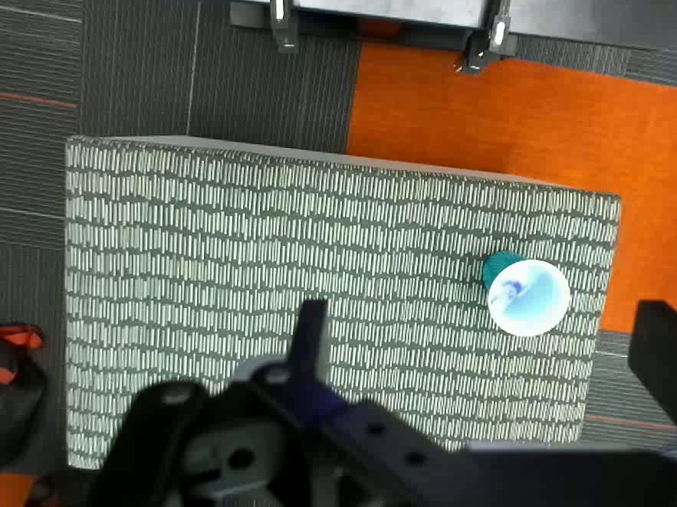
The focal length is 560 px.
Question: What is the distance between pixel 415,76 and the dark desk at 590,11, measured point to point (cm)?
Answer: 49

Question: How far are pixel 393,456 and pixel 116,364 from each other (cm)?
Answer: 78

Question: What's the depth to the dark desk at 590,11 (cm)?
Answer: 77

Question: I wonder if pixel 316,214 is further away from the camera than pixel 393,456.
Answer: Yes

